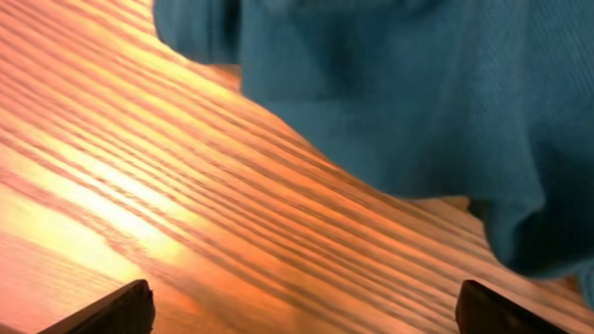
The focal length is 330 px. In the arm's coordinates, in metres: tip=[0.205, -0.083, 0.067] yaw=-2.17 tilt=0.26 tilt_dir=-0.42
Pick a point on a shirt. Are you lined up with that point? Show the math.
Shirt: at (439, 91)
Where the gripper would land: (313, 214)
Offset right in the picture ≈ 0.059 m
Offset up in the picture ≈ 0.063 m
Picture right, in the arm's axes = (cos(yaw), sin(yaw)) = (cos(-2.17), sin(-2.17)) = (-0.564, -0.826)
Picture up, in the arm's axes = (-sin(yaw), cos(yaw)) = (0.826, -0.564)
Move = offset right × picture right + offset up × picture up = 0.059 × (-0.564, -0.826) + 0.063 × (0.826, -0.564) = (0.019, -0.084) m
New position = tip + move = (0.205, -0.083) + (0.019, -0.084) = (0.224, -0.167) m
Distance to move = √(0.019² + (-0.084)²) = 0.086 m
Lined up (within 0.02 m)? 0.086 ≥ 0.02, so no
